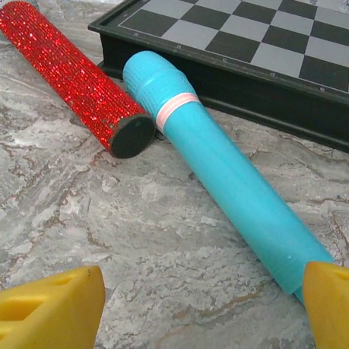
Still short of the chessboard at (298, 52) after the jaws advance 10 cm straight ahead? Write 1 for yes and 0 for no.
1
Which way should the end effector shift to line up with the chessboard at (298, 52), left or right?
Should be right.
